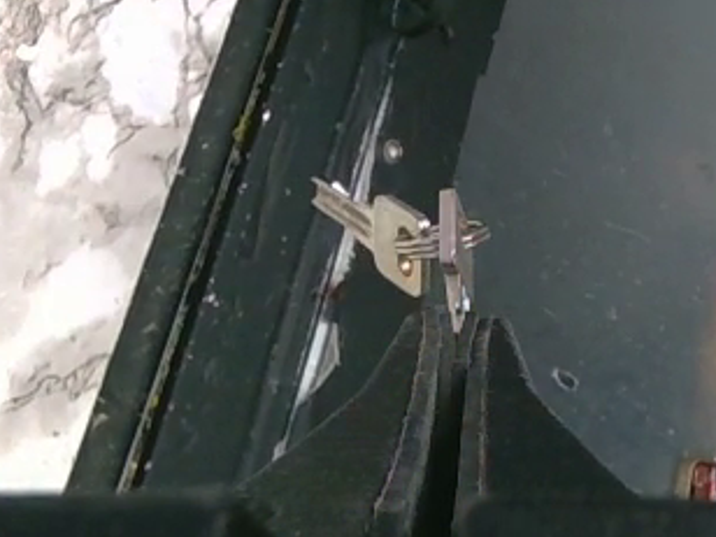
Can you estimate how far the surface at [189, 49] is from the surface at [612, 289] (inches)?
around 13.2 in
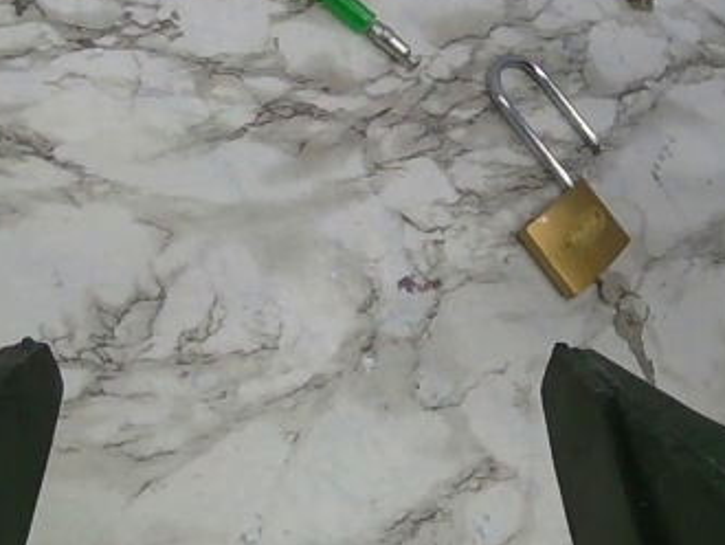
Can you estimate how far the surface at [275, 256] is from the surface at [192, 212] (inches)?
around 1.7 in
